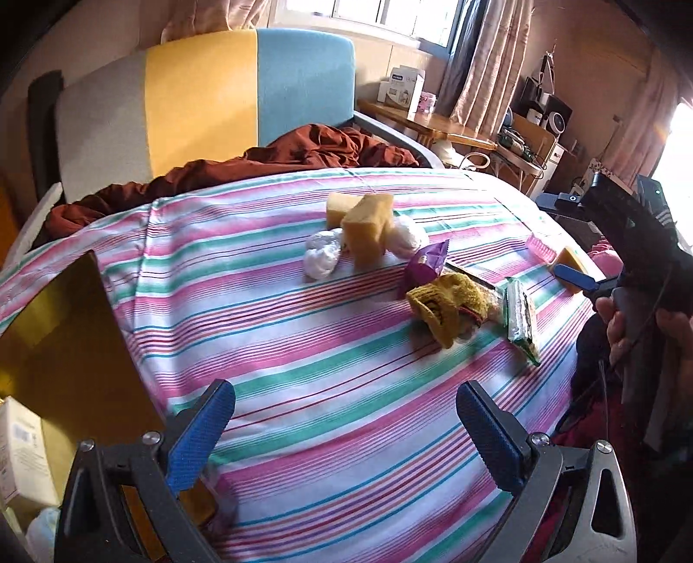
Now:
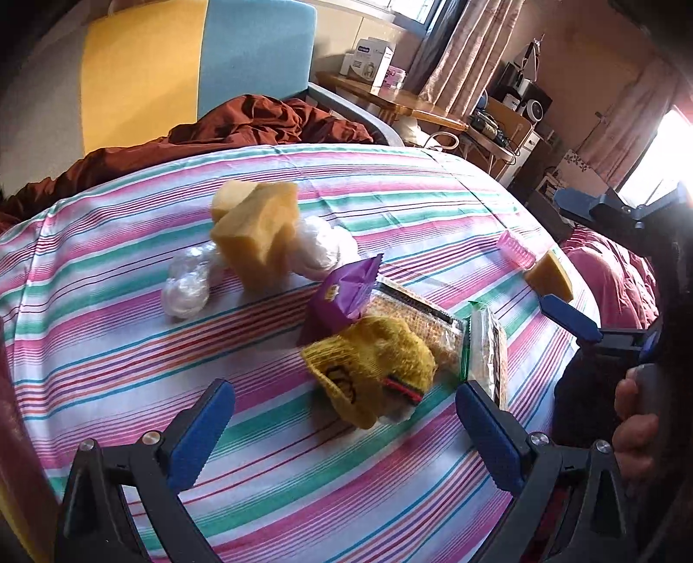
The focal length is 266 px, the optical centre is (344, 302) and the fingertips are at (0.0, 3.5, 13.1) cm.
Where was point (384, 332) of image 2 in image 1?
[456, 281]
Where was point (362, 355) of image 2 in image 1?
[445, 293]
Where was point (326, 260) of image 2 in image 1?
[415, 242]
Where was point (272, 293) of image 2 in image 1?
[374, 268]
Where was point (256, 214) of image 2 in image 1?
[373, 211]
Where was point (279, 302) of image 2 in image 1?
[379, 273]
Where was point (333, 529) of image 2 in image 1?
[430, 419]
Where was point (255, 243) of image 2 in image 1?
[376, 228]
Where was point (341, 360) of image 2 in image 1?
[433, 295]
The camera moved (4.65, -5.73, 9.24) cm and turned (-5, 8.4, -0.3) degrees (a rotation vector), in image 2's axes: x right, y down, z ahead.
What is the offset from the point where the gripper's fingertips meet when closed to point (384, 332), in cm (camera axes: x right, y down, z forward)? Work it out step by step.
In image 1: (456, 281)
Lens distortion: small
With the camera's turn undone = (456, 281) rotated by (5, -8.4, 0.3) degrees = (414, 259)
Shift in y = 259 - 332 = -73 px
Pixels from centre = 259 - 302 = -43 px
Depth = (focal length × move down - pixels from centre × move ahead) / shift = (266 × (-5.73) - (-43) × 9.24) / (-73) = (-1524.18 - (-397.32)) / (-73) = -1126.86 / (-73) = 15.4 cm
Right of the camera = (x - centre x) × depth / focal length = (384 - 344) × 15.4 / 266 = 2.3 cm
Down from the camera = (y - centre y) × depth / focal length = (332 - 302) × 15.4 / 266 = 1.7 cm
Offset = (right, down, depth) - fingertips = (2.3, 1.7, 15.4) - (0.0, 3.5, 13.1) = (2.3, -1.8, 2.3) cm
Is that point where the fingertips would close? no
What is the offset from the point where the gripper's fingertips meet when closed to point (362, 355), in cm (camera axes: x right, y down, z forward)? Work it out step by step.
In image 1: (445, 293)
Lens distortion: small
With the camera's turn undone = (445, 293) rotated by (5, -8.4, 0.3) degrees = (403, 271)
Shift in y = 271 - 355 = -84 px
Pixels from centre = 271 - 302 = -31 px
Depth = (focal length × move down - pixels from centre × move ahead) / shift = (266 × (-5.73) - (-31) × 9.24) / (-84) = (-1524.18 - (-286.44)) / (-84) = -1237.74 / (-84) = 14.7 cm
Right of the camera = (x - centre x) × depth / focal length = (362 - 344) × 14.7 / 266 = 1.0 cm
Down from the camera = (y - centre y) × depth / focal length = (355 - 302) × 14.7 / 266 = 2.9 cm
Offset = (right, down, depth) - fingertips = (1.0, 2.9, 14.7) - (0.0, 3.5, 13.1) = (1.0, -0.6, 1.6) cm
Is that point where the fingertips would close? no
